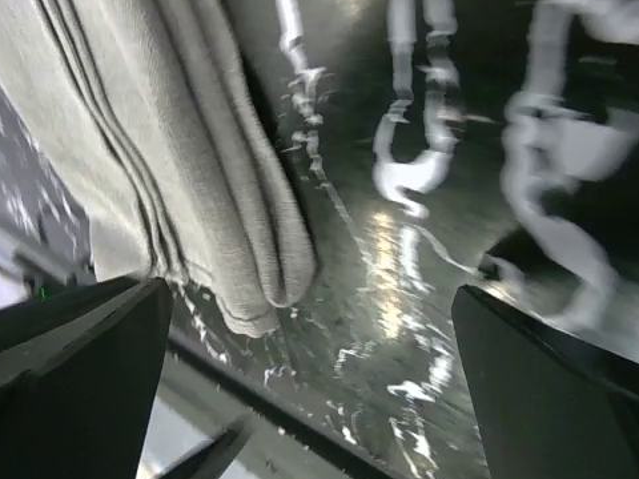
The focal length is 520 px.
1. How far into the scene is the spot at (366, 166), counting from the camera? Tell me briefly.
It's about 6.1 in away.
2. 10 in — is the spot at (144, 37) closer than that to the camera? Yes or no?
yes
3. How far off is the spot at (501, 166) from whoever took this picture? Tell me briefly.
About 5.0 in from the camera.
